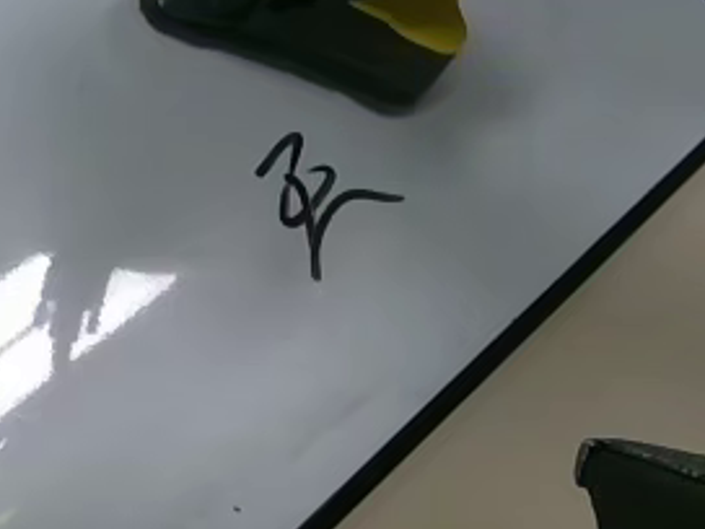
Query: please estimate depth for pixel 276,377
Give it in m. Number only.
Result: 0.201
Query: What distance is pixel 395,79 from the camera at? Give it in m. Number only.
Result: 0.225
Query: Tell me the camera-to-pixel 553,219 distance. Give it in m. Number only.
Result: 0.249
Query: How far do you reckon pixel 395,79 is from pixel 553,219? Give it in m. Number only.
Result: 0.053
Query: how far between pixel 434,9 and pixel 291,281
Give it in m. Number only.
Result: 0.065
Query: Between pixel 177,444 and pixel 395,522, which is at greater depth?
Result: pixel 395,522
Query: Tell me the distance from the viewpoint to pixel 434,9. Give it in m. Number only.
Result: 0.225
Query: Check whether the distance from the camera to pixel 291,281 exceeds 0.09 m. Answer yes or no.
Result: Yes
